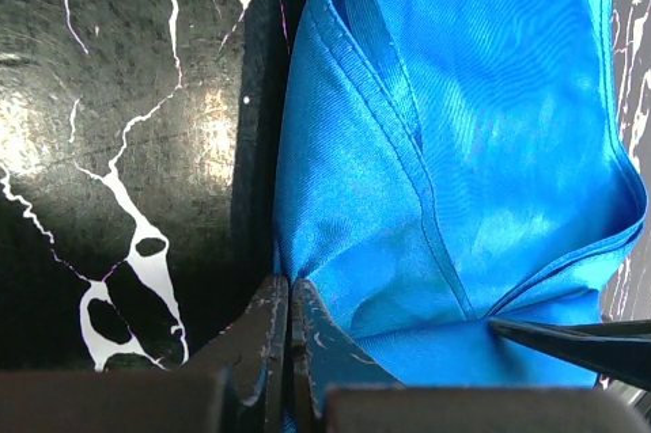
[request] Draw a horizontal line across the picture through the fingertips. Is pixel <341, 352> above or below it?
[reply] below
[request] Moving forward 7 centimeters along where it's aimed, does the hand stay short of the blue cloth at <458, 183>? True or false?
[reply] false
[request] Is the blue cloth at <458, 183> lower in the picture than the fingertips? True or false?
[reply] false
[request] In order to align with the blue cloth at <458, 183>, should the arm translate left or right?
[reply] right
